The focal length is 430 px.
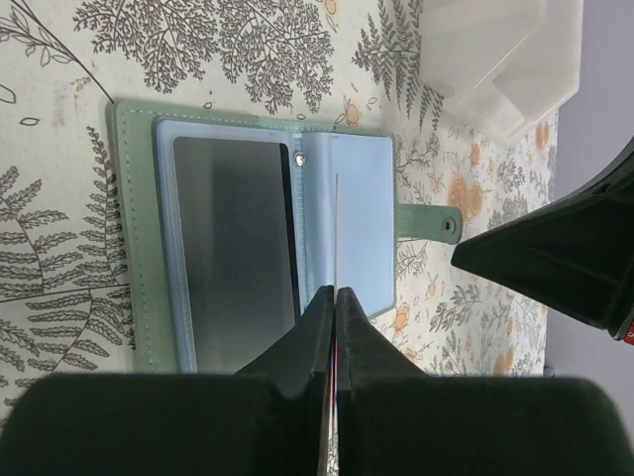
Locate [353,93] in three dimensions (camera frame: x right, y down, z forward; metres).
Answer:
(0.019, -0.076, 0.225)

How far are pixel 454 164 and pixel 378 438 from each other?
32.5cm

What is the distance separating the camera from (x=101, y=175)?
0.432 feet

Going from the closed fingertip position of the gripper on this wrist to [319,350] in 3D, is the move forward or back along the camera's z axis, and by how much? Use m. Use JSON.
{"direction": "back", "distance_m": 0.059}

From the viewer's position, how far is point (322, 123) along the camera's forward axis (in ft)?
0.68

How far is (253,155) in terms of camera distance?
0.538ft

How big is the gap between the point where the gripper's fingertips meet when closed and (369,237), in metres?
0.08

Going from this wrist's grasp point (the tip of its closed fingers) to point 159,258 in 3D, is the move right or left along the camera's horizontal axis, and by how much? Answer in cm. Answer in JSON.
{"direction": "left", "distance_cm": 5.9}

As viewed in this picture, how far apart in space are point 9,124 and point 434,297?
270mm

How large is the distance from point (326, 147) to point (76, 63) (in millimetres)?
99

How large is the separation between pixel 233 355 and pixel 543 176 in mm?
542

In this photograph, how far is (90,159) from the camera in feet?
0.42

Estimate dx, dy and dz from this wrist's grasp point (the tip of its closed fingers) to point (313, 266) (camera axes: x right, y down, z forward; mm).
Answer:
(-8, -7, 48)

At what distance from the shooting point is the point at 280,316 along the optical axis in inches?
7.00

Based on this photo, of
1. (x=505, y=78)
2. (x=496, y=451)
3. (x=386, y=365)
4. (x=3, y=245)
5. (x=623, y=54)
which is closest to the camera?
(x=496, y=451)

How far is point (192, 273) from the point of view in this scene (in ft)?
0.48

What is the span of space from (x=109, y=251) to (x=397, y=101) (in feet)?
0.62

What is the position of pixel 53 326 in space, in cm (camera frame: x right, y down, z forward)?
(-7.4, 2.5, 12.4)

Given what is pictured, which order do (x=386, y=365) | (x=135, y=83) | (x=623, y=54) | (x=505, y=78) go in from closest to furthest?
(x=386, y=365)
(x=135, y=83)
(x=505, y=78)
(x=623, y=54)

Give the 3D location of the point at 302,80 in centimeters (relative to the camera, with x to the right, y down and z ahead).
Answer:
(-0.6, -7.2, 19.6)

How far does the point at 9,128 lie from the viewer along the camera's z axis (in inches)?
4.50

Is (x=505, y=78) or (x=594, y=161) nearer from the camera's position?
(x=505, y=78)

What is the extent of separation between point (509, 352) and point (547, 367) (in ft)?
0.90

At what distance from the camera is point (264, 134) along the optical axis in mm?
170

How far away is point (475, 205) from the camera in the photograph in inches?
14.50

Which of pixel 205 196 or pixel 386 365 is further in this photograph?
pixel 205 196
